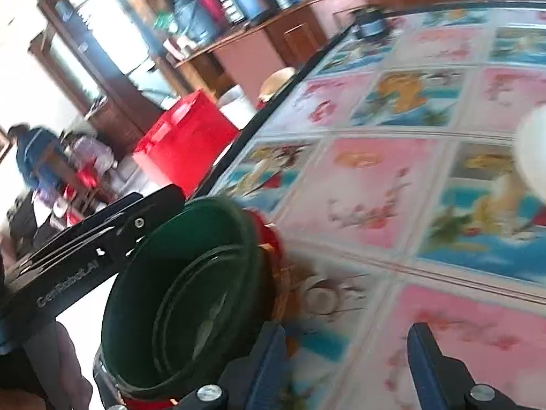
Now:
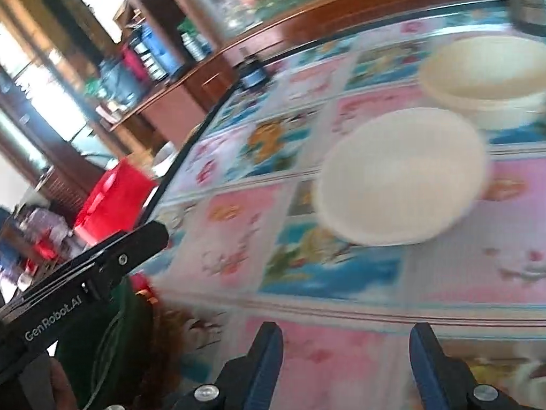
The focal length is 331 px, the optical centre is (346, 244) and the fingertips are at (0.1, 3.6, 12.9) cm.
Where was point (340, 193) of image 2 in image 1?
out of view
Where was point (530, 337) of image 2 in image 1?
out of view
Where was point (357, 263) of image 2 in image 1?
[542, 245]
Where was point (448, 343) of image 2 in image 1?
out of view
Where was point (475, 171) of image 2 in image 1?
out of view
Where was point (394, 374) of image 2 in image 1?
out of view
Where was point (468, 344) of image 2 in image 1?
out of view
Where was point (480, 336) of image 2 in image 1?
out of view
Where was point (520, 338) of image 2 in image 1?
out of view
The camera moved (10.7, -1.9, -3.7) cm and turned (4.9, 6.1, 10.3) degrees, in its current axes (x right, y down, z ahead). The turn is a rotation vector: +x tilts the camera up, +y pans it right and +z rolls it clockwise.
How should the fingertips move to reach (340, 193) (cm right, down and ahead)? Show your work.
Match in image 1: out of view, so can't triangulate
Estimated depth ≈ 24.6 cm
Right of the camera = (x - centre x) · depth / focal length = (340 - 346) · 24.6 / 331 = -0.4 cm
Down from the camera = (y - centre y) · depth / focal length = (193 - 244) · 24.6 / 331 = -3.8 cm
Offset = (right, down, depth) - fingertips = (-0.4, -3.8, 24.6) - (0.1, 3.6, 12.9) = (-0.5, -7.4, 11.7) cm
Between the fingers? no
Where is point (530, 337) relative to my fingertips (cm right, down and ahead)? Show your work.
Match in image 1: out of view, so can't triangulate
Estimated depth ≈ 16.9 cm
Right of the camera ≈ 10.9 cm
Down from the camera ≈ 5.5 cm
Offset = (right, down, depth) - fingertips = (10.9, 5.5, 16.9) - (0.1, 3.6, 12.9) = (10.8, 1.9, 4.0) cm
Between the fingers? no
